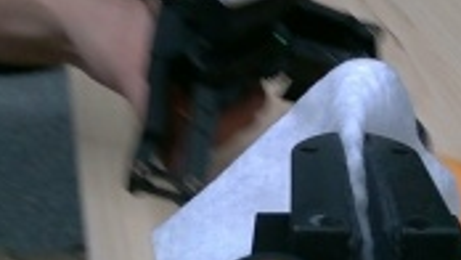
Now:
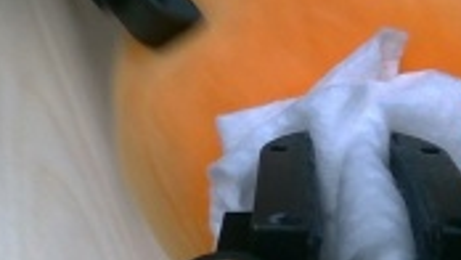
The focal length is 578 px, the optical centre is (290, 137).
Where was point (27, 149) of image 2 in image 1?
out of view
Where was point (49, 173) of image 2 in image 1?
out of view
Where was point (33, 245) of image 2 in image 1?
out of view
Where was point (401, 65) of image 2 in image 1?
out of view
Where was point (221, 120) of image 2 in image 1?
out of view
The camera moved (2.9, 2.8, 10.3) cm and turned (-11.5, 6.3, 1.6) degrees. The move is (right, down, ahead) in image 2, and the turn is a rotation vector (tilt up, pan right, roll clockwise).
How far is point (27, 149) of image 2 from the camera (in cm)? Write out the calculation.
Match in image 1: out of view, so can't triangulate
Depth by eye ≈ 20.0 cm
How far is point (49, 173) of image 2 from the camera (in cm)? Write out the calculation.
Match in image 1: out of view, so can't triangulate
Depth by eye ≈ 19.6 cm
